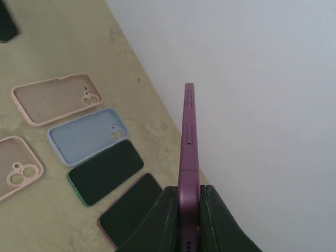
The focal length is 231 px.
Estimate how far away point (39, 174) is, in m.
0.35
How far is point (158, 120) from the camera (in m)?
0.59
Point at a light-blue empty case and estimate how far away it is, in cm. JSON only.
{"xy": [87, 135], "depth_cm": 43.2}
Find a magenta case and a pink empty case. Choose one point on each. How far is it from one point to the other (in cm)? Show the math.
Magenta case: pixel (189, 137), depth ≈ 11.0 cm
Pink empty case: pixel (55, 98), depth ≈ 42.1 cm
Gap across the image ≈ 24.9 cm
Depth gap = 42.1 − 11.0 = 31.1 cm
Total distance = √(gap across the image² + depth gap²) = √(24.9² + 31.1²) = 39.8 cm
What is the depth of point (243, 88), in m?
0.50
